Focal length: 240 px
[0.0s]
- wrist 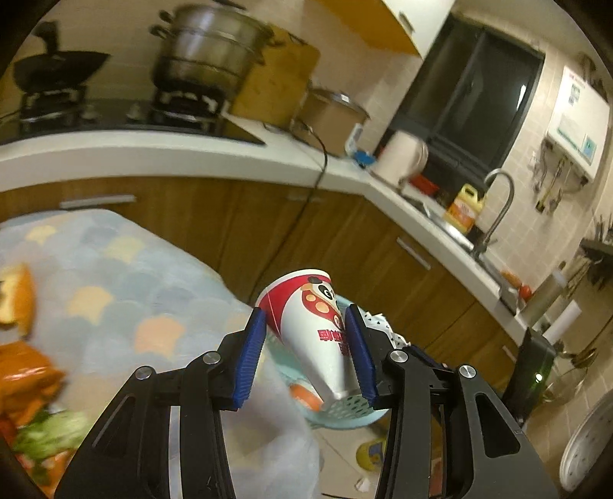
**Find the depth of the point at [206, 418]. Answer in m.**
0.049 m

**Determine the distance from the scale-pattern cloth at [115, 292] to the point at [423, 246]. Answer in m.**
0.726 m

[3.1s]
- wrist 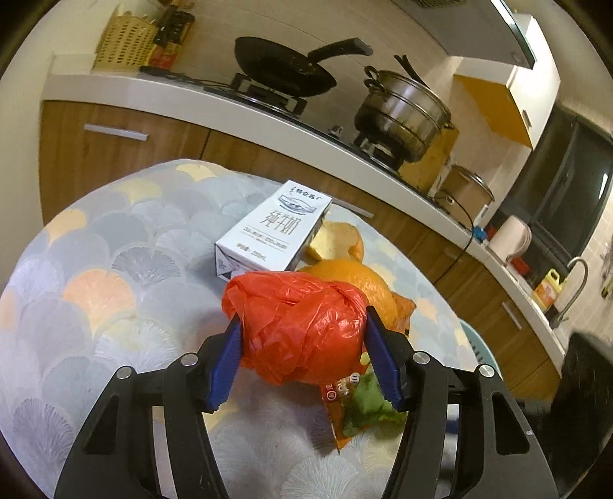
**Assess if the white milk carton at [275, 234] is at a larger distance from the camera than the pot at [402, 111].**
no

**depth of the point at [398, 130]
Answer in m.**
0.607 m

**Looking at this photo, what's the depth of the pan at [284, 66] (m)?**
0.406 m

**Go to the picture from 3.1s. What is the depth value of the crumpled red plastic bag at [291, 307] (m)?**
0.104 m

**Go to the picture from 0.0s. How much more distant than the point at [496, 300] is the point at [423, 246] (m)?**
0.155 m

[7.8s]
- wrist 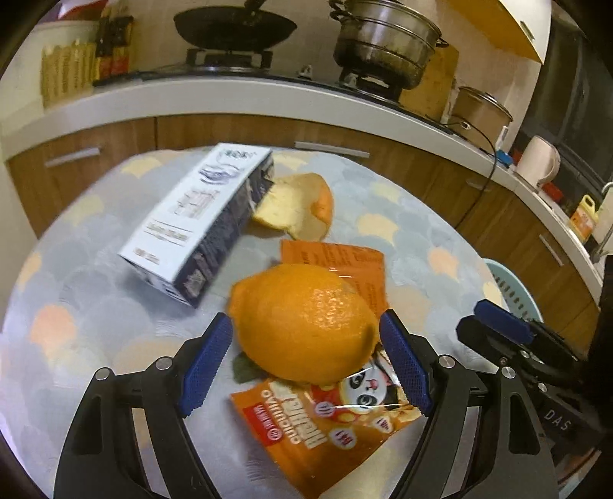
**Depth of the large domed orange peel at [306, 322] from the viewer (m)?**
0.109 m

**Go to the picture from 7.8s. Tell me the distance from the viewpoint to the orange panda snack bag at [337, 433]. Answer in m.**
0.102 m

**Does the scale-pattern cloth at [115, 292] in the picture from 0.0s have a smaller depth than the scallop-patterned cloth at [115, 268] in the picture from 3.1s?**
no

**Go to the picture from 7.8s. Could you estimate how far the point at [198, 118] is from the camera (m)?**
0.278 m

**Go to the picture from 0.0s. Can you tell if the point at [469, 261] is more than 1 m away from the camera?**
no

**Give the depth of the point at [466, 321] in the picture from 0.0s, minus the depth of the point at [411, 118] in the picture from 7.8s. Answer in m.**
0.191 m

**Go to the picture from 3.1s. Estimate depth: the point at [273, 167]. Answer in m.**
0.390 m

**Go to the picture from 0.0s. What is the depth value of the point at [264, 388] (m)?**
0.210 m

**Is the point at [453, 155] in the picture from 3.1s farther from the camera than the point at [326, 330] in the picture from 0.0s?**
yes

